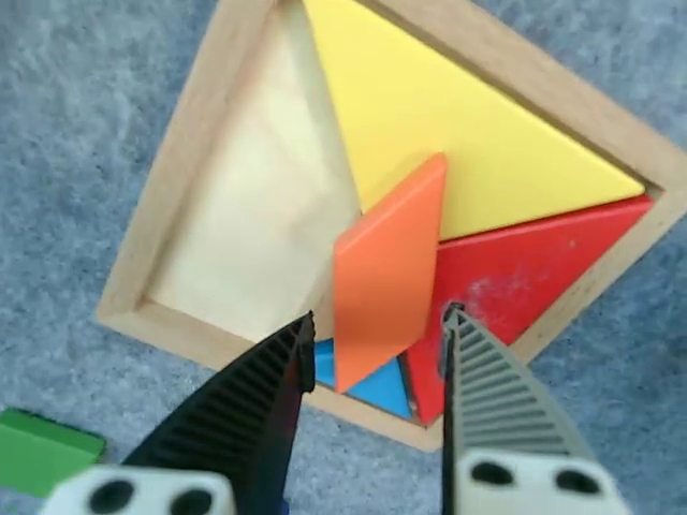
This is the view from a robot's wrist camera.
depth reading for the large yellow triangle near (471, 129): 110mm
the large red triangle near (516, 267) distance to camera: 128mm
depth reading for the orange parallelogram near (385, 267): 118mm
the surface at (613, 70) observed depth: 112mm
